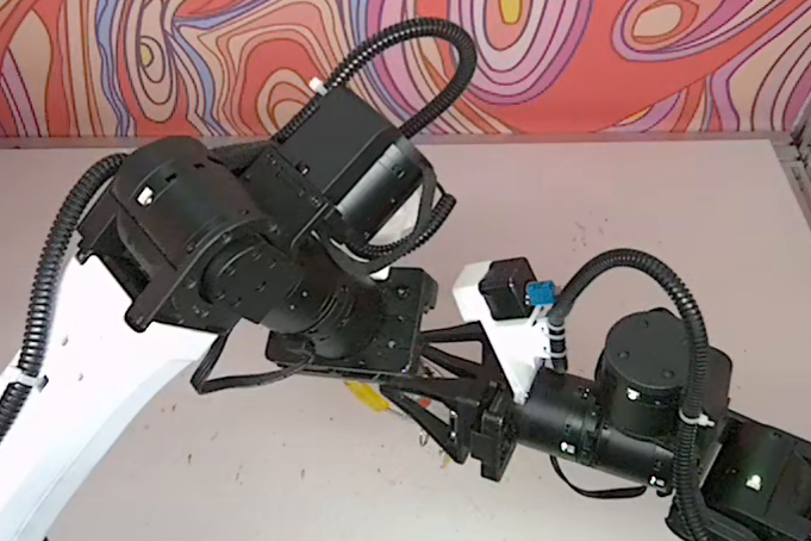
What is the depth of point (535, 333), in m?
0.564
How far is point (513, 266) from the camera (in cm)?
55.4
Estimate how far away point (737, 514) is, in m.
0.509
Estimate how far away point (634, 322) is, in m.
0.530
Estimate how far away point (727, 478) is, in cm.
53.0
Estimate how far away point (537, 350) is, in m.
0.572
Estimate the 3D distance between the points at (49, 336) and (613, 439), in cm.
35.7
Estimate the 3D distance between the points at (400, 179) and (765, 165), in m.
0.973
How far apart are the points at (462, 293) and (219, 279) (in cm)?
23.5
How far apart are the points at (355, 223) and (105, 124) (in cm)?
90.4
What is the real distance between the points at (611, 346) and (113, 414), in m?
0.288
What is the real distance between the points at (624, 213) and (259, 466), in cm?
59.1
